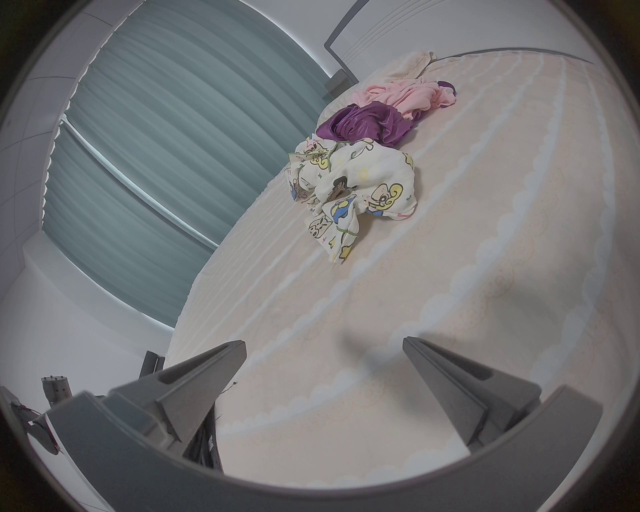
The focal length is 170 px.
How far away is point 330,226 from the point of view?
0.809 feet

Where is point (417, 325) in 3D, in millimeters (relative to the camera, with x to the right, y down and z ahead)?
(67, 48, 105)

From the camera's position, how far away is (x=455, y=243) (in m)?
0.113

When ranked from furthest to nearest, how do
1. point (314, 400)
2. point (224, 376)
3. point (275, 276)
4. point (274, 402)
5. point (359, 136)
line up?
point (275, 276), point (359, 136), point (274, 402), point (314, 400), point (224, 376)

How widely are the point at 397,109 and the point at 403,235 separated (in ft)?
0.791

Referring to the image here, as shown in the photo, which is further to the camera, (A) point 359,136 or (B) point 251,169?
(B) point 251,169

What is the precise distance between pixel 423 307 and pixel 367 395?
7.4cm

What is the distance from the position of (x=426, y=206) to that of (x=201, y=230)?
68.41 inches

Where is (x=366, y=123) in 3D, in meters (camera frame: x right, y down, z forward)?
(0.067, -0.191, 0.206)

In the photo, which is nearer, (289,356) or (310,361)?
(310,361)

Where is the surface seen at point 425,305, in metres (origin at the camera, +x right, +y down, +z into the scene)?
(0.075, 0.035, 0.108)

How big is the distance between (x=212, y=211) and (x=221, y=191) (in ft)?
0.646

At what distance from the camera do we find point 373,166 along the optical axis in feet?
0.540

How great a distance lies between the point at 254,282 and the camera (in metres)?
0.331

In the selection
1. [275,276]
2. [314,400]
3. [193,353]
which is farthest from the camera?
[193,353]

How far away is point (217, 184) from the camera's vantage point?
4.099 feet

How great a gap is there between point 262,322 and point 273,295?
4.3cm

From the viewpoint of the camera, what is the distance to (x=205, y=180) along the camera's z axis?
120.1 cm

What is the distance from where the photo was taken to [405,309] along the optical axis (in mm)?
117

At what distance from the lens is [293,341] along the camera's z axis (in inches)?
6.87

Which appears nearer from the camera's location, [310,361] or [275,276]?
[310,361]

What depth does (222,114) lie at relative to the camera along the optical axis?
3.216 ft

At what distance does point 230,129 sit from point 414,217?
1.530 meters
